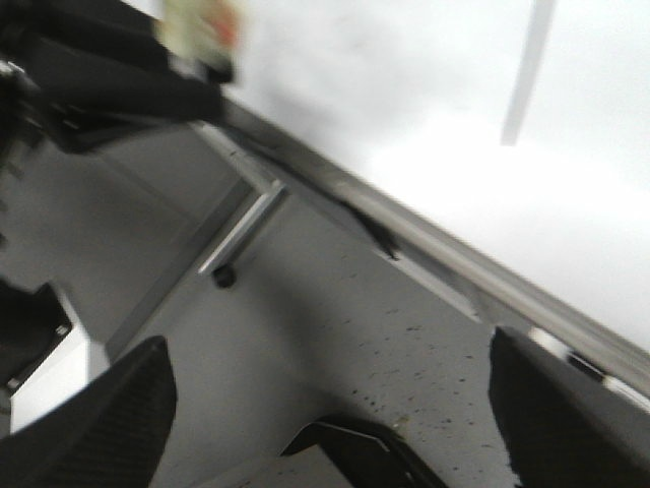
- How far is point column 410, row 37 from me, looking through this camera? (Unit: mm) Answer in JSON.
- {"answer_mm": 257}
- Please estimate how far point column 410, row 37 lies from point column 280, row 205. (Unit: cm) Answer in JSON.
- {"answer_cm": 125.6}
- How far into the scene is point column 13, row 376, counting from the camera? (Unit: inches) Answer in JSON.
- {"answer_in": 20.2}
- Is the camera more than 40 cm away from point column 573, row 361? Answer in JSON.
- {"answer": false}
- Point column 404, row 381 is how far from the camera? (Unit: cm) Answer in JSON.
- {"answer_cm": 113.4}
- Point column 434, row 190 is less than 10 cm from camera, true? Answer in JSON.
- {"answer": false}
